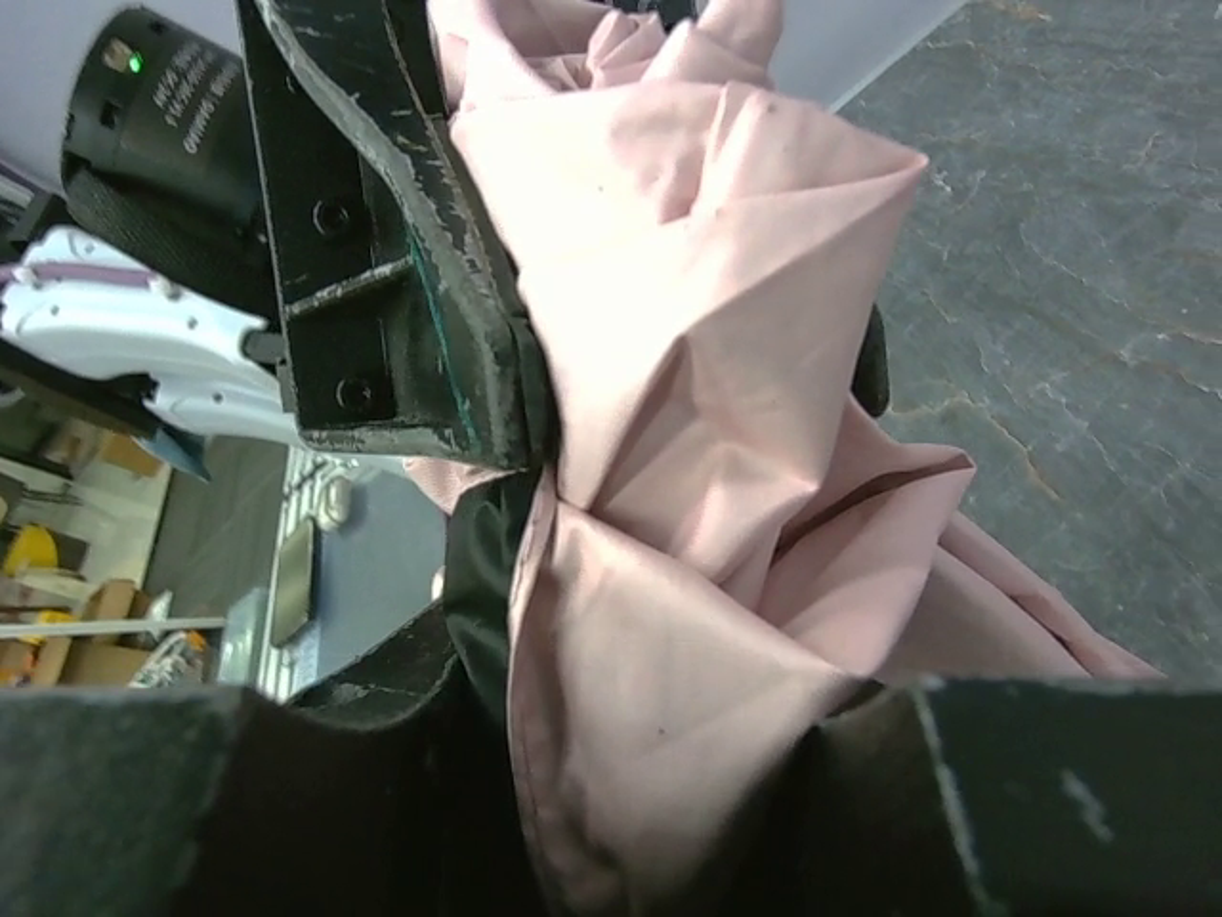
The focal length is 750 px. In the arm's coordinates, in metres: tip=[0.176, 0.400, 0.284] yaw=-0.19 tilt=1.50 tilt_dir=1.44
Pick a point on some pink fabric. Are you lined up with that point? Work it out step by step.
Pink fabric: at (739, 554)
Where the gripper would land if lowered vertically: (597, 549)
Gap right in the image: about 0.058 m
Gap up in the image: about -0.039 m
Image right, in the arm's axes = (cos(yaw), sin(yaw)) = (cos(-0.19), sin(-0.19)) = (0.982, -0.189)
Image up, in the arm's axes = (-sin(yaw), cos(yaw)) = (0.189, 0.982)
Move = gap right * image right + gap up * image up = 0.058 * (0.982, -0.189) + (-0.039) * (0.189, 0.982) = (0.050, -0.049) m
Goal = tip + move = (0.176, 0.400) + (0.050, -0.049) = (0.226, 0.351) m
Length of the move = sqrt(0.050^2 + (-0.049)^2) = 0.070 m
Lined up (within 0.02 m)? 0.070 >= 0.02, so no
